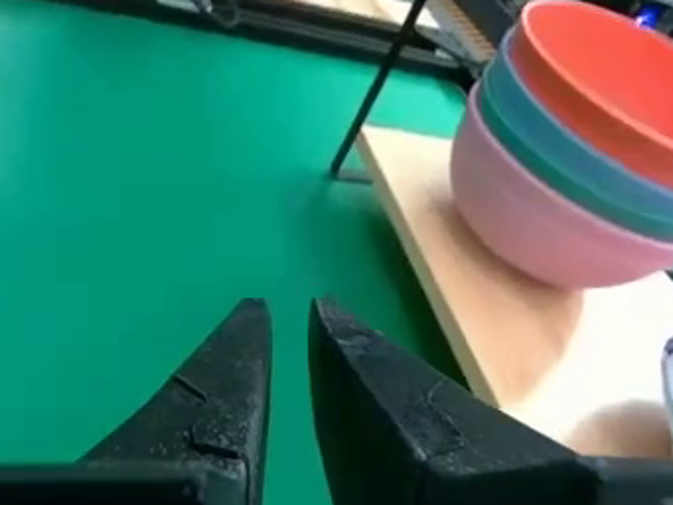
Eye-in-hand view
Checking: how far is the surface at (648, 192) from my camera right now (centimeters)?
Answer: 30.5 cm
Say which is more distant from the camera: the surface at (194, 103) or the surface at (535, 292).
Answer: The surface at (194, 103)
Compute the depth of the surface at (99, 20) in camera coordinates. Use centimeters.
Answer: 49.7 cm
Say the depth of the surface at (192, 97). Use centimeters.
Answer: 47.0 cm
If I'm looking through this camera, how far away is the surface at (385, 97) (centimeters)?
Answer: 58.9 cm
